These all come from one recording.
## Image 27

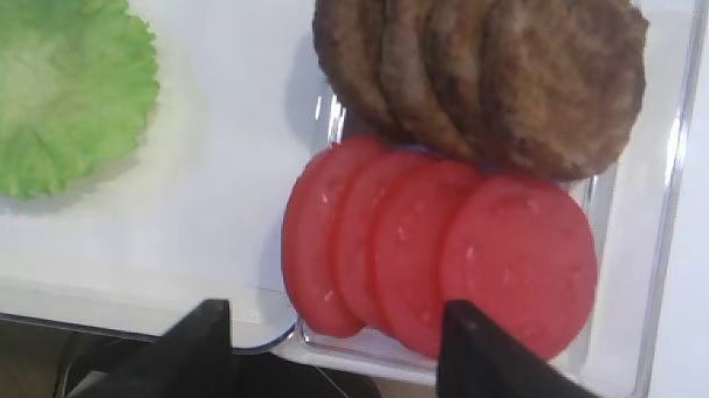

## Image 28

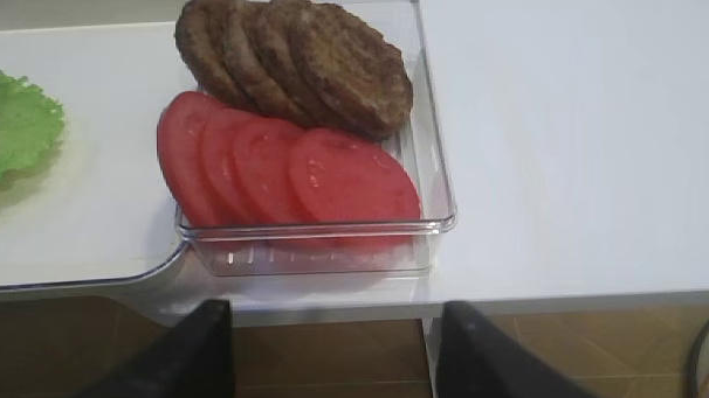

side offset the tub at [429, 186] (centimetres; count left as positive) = -5.5
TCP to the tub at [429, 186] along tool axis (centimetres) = 21.4
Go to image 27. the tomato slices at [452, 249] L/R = right
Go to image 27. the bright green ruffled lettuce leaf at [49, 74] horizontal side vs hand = left
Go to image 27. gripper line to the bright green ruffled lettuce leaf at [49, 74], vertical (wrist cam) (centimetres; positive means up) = 3.4
